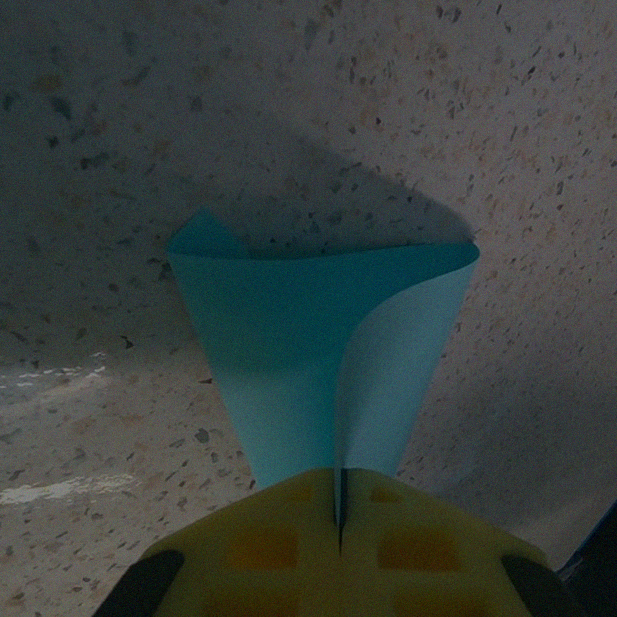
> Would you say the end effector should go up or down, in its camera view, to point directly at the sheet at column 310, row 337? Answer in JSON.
{"value": "up"}
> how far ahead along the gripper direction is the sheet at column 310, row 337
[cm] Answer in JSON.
{"value_cm": 3.1}
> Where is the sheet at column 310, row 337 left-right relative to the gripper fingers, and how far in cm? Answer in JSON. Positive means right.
{"right_cm": -0.7}
